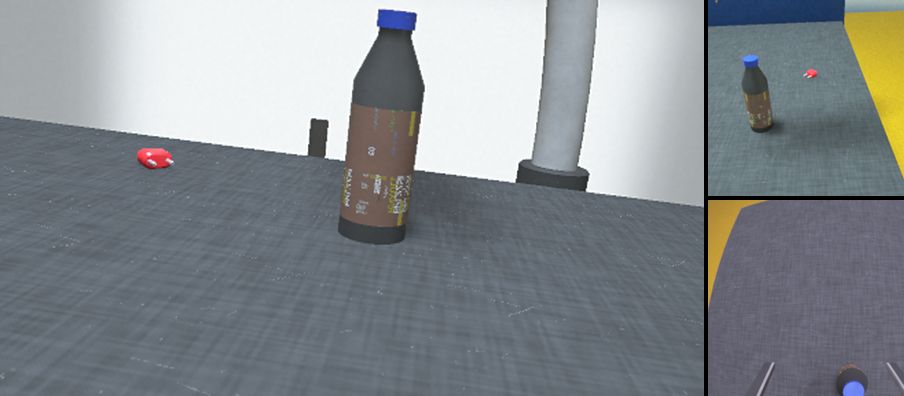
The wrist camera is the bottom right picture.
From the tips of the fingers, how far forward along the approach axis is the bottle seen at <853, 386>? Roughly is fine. 0.08 m
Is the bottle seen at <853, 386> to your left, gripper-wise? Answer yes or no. no
